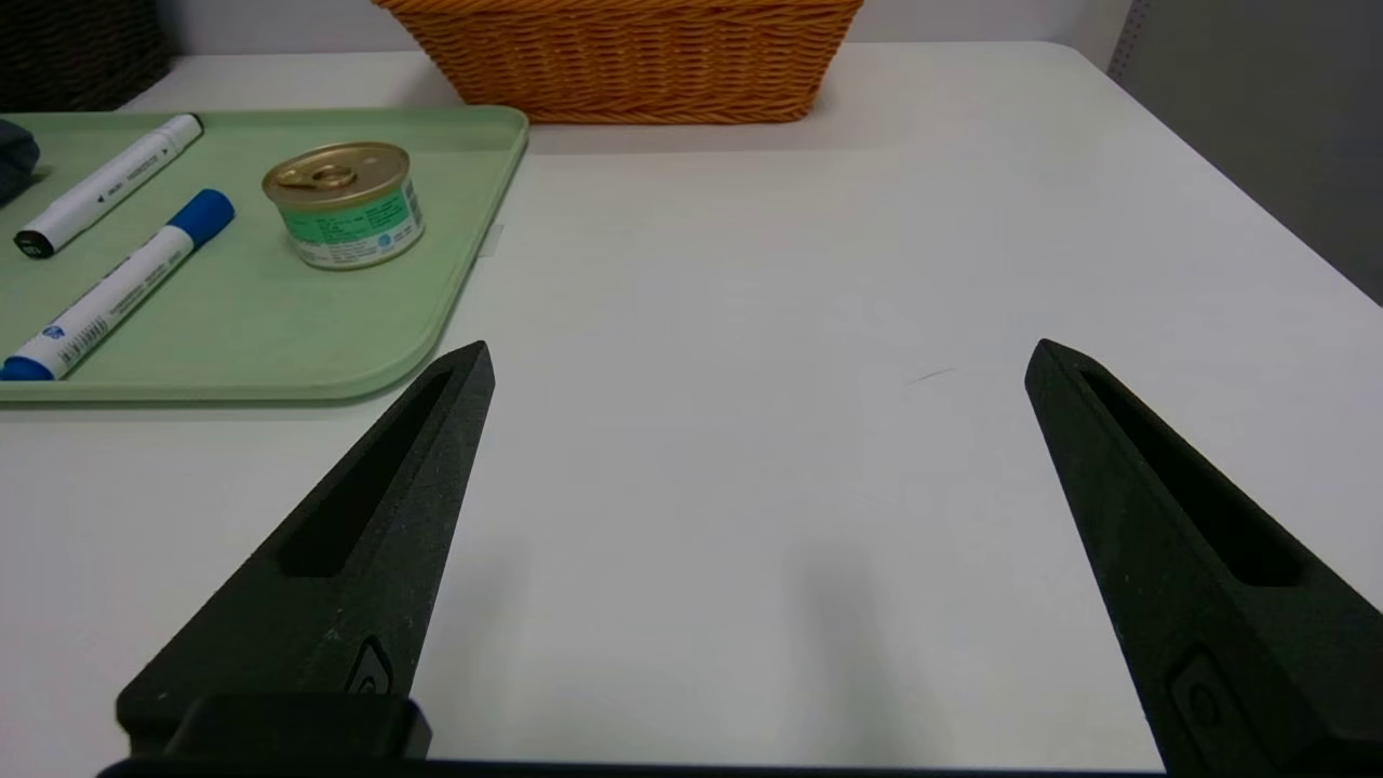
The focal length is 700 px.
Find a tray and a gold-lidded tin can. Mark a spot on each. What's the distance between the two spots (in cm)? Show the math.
Tray: pixel (262, 327), depth ≈ 30.0 cm
Gold-lidded tin can: pixel (338, 190), depth ≈ 31.6 cm
Gap in the image plane ≈ 6.8 cm
Depth gap = 31.6 - 30.0 = 1.6 cm
Distance = sqrt(gap in the image plane^2 + depth gap^2) = sqrt(6.8^2 + 1.6^2) = 7.0 cm
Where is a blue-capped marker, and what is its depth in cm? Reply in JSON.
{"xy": [55, 349], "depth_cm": 27.0}
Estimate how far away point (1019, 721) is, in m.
0.177
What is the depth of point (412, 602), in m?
0.086
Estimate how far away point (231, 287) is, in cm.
32.2
